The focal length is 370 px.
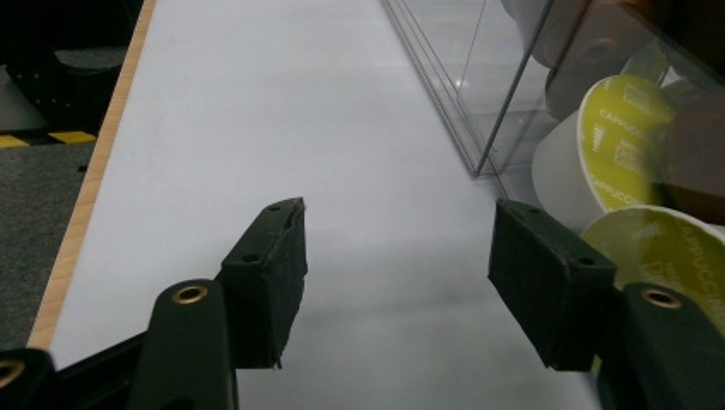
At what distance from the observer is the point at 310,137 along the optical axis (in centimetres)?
24.0

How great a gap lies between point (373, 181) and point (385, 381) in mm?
111

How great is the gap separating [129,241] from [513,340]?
0.191 metres

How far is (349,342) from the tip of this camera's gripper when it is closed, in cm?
7.5

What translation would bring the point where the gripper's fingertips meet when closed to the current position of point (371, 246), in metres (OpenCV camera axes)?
(-0.005, 0.014, 0.081)

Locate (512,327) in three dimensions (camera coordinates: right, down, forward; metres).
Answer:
(0.071, 0.058, 0.177)

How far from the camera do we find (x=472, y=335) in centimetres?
17.2

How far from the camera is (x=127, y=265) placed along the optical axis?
0.572 ft

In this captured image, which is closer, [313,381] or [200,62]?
[313,381]

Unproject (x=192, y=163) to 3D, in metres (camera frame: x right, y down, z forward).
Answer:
(-0.099, -0.025, 0.216)

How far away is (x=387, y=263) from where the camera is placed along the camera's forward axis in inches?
7.45

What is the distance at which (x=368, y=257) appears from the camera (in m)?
0.191

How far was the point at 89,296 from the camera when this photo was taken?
164mm

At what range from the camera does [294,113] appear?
0.253 metres

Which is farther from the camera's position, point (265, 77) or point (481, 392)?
point (265, 77)

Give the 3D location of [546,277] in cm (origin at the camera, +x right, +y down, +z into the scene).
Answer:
(4.5, 1.8, 9.1)

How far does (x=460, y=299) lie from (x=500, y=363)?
0.032 metres

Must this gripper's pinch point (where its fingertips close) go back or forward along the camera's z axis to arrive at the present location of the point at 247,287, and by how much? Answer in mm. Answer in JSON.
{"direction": "back", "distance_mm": 42}

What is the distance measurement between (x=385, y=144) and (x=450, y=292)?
108 millimetres

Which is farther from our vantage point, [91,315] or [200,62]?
[200,62]

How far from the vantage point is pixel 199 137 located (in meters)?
0.228

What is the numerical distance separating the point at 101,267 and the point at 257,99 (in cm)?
14.1

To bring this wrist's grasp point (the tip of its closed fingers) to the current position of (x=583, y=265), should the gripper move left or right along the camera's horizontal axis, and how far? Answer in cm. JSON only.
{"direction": "right", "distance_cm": 4.0}

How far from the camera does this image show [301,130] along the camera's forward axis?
0.799ft

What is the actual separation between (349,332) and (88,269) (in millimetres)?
125
